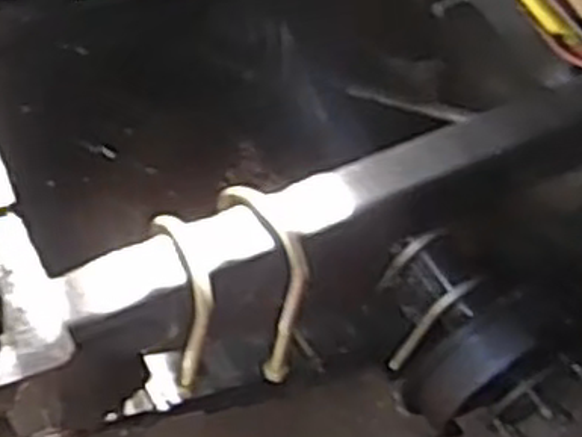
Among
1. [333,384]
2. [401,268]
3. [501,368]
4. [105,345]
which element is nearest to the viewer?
[105,345]

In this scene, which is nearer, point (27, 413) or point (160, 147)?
point (27, 413)

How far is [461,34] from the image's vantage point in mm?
1796

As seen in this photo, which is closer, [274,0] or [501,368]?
[501,368]

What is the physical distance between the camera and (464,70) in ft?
5.937

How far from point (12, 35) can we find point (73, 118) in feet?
0.727

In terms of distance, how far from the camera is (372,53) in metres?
1.841

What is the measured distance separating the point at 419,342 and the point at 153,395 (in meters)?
0.419

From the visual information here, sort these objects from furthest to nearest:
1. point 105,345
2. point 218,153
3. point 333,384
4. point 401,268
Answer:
point 218,153 → point 333,384 → point 401,268 → point 105,345

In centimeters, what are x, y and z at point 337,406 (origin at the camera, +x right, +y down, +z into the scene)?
(6.9, 28.4, 153.7)

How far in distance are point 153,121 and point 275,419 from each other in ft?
1.783

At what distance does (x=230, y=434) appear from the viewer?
1.483m

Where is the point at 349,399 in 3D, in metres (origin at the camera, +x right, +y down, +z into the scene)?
(0.087, 0.276, 1.544)

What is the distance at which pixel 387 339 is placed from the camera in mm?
1424

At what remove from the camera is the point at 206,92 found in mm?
1729

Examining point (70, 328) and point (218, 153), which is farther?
point (218, 153)

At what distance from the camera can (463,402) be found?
4.232 ft

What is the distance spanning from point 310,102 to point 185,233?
61.8 cm

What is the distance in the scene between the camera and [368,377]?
1.553 m

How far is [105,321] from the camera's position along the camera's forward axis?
2.930ft

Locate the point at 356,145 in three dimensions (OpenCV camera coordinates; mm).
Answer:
(95, -109, 1530)

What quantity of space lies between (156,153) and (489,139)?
736mm

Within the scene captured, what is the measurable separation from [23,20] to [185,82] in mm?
328
